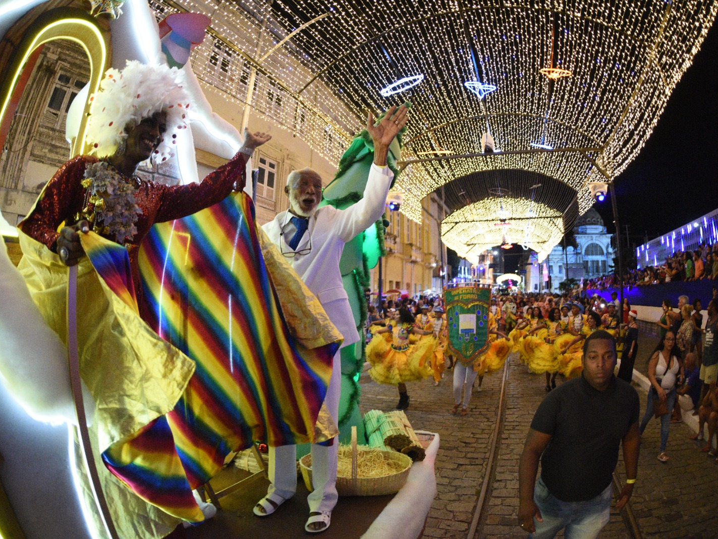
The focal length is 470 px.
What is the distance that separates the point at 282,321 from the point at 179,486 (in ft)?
3.24

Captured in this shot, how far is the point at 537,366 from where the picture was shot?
9.48 meters

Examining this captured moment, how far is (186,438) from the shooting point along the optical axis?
2.25 m

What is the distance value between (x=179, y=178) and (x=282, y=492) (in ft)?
6.39

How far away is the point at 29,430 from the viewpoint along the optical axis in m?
1.57

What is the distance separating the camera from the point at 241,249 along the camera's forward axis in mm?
2521

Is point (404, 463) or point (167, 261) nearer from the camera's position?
point (167, 261)

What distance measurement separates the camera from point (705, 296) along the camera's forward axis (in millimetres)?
11738

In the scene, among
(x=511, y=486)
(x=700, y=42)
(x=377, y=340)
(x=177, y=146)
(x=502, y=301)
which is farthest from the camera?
(x=502, y=301)

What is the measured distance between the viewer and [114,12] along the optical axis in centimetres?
232

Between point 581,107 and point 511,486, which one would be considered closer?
point 511,486

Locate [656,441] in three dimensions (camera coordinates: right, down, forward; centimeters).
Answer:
(362, 210, 582)

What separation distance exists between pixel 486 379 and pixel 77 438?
36.1 feet

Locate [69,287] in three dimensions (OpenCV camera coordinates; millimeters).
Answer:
(-981, 60, 1584)

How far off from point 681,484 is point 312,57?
258 inches

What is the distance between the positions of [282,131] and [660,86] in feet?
34.1

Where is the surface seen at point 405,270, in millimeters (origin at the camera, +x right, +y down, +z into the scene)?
(3300, 39, 33748)

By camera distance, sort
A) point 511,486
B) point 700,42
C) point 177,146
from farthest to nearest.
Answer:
point 700,42 → point 511,486 → point 177,146

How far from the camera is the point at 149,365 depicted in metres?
1.62

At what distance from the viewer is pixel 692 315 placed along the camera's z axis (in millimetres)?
6941

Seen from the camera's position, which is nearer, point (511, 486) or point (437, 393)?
point (511, 486)

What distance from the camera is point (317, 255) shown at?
2852mm

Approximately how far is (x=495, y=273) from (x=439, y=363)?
225 ft
